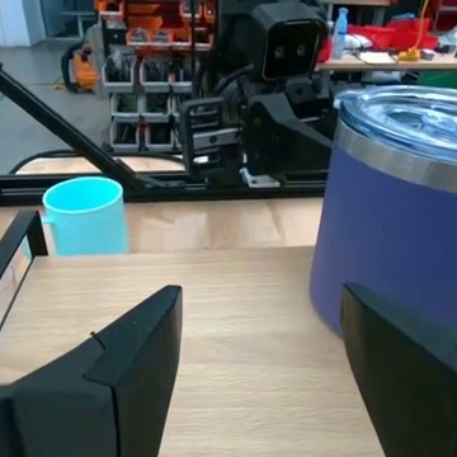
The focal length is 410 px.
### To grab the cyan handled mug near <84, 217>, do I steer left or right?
Left

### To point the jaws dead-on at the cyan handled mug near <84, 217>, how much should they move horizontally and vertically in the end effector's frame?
15.1 cm left and 8.2 cm down

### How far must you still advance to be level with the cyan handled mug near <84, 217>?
Approx. 30.7 cm

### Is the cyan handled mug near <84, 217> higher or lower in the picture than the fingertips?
Higher

